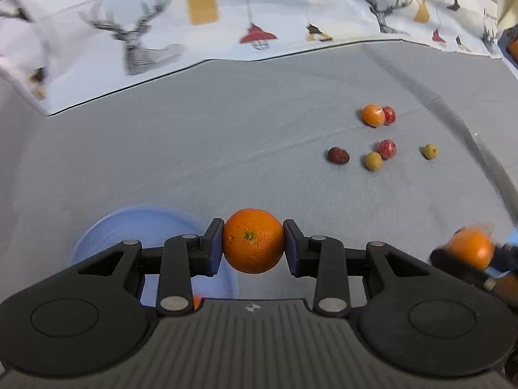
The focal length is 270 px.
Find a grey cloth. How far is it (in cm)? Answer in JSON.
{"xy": [212, 139], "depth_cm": 37.6}
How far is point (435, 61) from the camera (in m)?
0.545
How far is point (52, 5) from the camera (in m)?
0.333
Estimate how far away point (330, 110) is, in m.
0.426
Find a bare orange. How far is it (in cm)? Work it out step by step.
Location: (254, 242)
Edge pixels: (253, 208), (253, 273)
Apparent size = 273 - 208 = 65 px
Actual size ≈ 3.3 cm
Distance = focal length · actual size / apparent size = 270 · 3.3 / 65 = 13.7 cm
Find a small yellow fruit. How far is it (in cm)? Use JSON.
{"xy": [372, 161], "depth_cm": 36.1}
